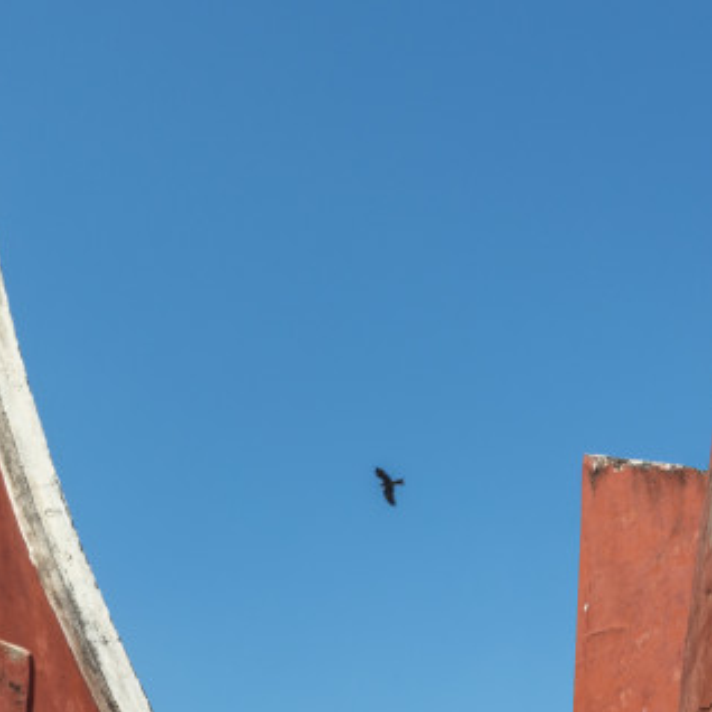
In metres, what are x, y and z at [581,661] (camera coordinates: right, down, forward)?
(0.64, 0.87, 6.05)

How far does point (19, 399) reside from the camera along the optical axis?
4.94 metres

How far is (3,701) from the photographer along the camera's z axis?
4579 mm

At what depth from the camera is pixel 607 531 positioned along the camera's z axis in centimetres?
612

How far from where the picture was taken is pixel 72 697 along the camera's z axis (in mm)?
4824

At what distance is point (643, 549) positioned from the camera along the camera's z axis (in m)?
6.09

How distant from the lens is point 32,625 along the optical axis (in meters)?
4.79

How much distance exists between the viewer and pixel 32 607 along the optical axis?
15.8ft

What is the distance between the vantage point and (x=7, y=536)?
482 cm

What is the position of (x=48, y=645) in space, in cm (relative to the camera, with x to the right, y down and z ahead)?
(-69, 65, 481)

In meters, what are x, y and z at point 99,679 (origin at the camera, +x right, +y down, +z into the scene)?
(-0.58, 0.74, 4.88)

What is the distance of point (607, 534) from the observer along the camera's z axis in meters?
6.12
